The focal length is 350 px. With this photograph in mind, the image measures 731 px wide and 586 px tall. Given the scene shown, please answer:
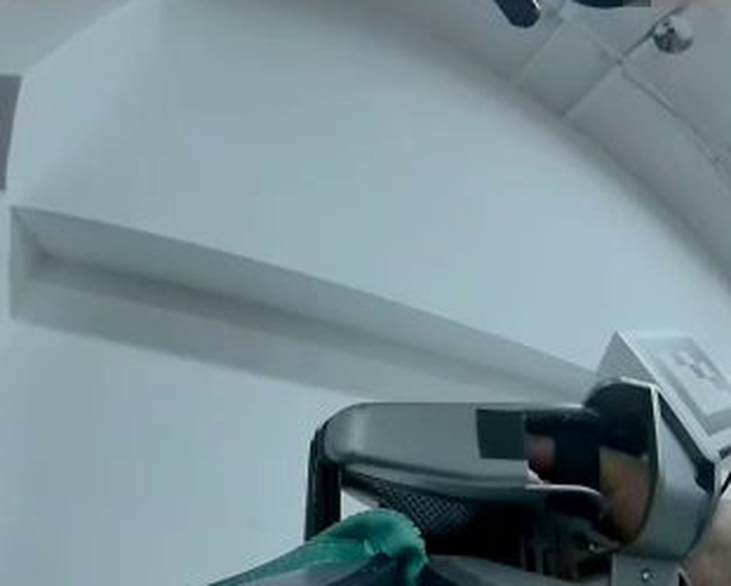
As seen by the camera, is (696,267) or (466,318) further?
(696,267)

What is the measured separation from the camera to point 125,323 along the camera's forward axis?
25.68 inches

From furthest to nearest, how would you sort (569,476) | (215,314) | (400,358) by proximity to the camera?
(400,358)
(215,314)
(569,476)

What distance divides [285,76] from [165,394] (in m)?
0.893

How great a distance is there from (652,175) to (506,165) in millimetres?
1585

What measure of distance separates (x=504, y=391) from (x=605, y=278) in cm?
61.3

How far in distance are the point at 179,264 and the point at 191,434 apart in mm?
317

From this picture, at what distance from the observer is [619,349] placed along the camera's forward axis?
0.418ft

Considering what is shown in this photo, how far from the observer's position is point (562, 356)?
0.807 metres

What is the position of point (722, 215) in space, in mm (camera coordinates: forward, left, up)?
(1938, -2564, 747)

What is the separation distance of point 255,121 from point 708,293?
257.6 cm

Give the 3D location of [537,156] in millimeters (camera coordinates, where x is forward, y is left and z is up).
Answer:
(1354, -670, 579)

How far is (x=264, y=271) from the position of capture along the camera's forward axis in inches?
26.12

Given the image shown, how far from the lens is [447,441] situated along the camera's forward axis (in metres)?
0.112

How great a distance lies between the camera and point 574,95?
171.4 cm

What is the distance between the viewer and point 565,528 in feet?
0.331

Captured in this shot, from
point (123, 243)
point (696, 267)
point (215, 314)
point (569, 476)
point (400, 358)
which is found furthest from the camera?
point (696, 267)

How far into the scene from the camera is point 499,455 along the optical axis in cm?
10.5

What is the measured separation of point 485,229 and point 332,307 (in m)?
0.480

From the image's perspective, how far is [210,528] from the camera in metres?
0.512

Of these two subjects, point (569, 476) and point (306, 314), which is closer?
point (569, 476)

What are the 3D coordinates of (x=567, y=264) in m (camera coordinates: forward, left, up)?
(1.030, -0.626, 0.112)

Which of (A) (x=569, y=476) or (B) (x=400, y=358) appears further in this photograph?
(B) (x=400, y=358)
